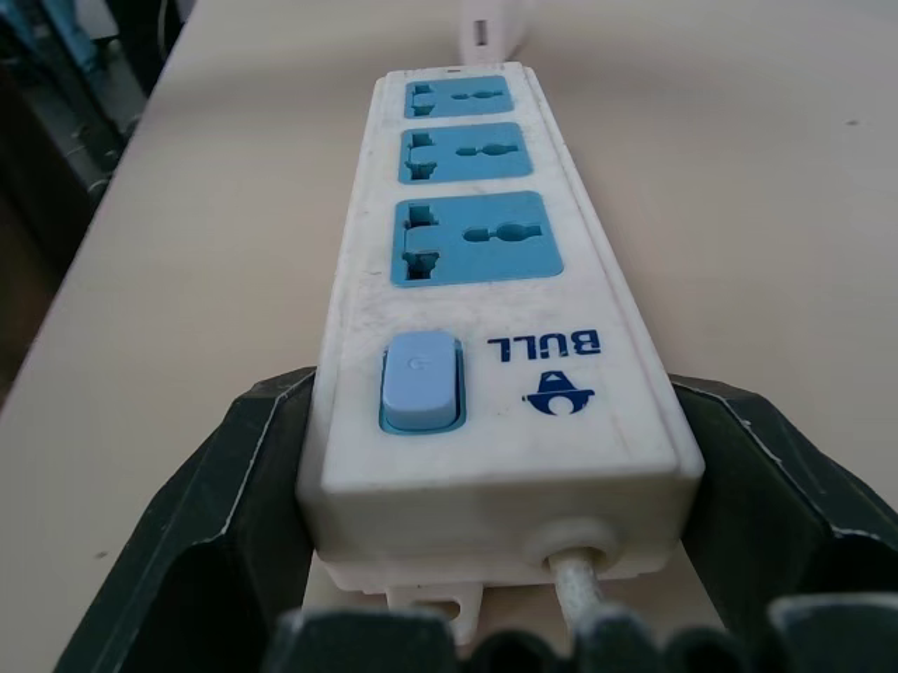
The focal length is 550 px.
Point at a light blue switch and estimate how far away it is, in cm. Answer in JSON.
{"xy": [418, 396], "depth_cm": 7.6}
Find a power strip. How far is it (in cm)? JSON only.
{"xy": [497, 424], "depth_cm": 7.5}
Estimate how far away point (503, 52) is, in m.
0.238
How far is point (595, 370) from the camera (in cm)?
8.0
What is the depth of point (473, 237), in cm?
11.1
